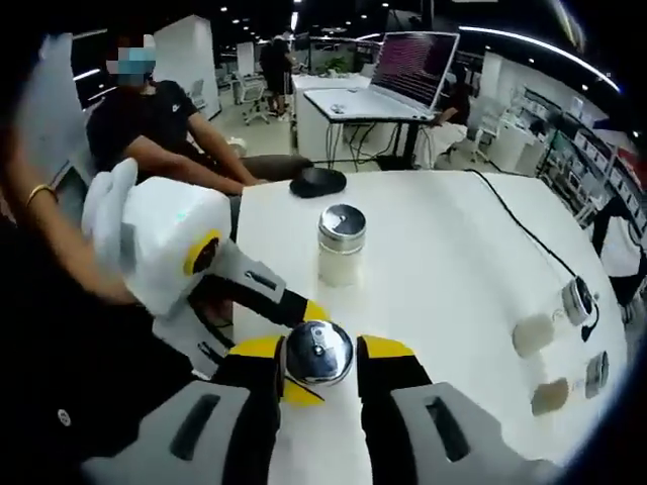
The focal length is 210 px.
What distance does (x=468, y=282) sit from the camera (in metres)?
0.23

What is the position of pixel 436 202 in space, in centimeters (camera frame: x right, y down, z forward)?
(21.3, -7.3, 34.7)

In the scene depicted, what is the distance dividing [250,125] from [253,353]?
336.2cm

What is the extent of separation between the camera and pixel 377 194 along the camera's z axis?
1.200 feet

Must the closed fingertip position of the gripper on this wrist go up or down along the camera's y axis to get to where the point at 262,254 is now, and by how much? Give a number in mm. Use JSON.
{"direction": "up", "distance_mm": 38}

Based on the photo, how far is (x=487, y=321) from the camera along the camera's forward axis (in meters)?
0.19

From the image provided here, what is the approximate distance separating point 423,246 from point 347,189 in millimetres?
172

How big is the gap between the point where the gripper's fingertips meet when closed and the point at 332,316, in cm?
10.0

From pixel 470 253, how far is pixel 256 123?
330.9 cm

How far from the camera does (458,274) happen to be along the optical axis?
0.24m

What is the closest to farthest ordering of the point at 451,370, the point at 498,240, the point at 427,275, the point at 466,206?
the point at 451,370, the point at 427,275, the point at 498,240, the point at 466,206

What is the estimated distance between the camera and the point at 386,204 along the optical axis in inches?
13.66

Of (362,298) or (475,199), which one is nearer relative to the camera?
(362,298)

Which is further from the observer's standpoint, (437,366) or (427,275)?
(427,275)

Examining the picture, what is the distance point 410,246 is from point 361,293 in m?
0.11

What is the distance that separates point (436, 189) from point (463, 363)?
327 mm

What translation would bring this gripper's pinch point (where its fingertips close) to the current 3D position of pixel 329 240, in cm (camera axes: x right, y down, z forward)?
(-0.3, -5.6, 7.6)

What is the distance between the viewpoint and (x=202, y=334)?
12.1 cm

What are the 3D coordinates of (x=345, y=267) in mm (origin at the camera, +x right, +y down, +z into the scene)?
(26, 27, 225)

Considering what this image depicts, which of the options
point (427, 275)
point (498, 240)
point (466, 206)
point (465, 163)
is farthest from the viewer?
point (465, 163)

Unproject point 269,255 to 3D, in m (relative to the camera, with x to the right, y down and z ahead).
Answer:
(-0.071, 0.018, 0.287)

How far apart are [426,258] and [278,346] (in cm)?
24.0

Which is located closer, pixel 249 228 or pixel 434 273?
pixel 434 273

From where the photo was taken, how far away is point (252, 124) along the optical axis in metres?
2.75

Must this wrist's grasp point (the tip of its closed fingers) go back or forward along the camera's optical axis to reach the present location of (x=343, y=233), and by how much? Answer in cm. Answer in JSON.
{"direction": "forward", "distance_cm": 6.7}

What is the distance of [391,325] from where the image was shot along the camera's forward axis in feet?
0.69

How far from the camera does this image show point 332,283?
24.8 centimetres
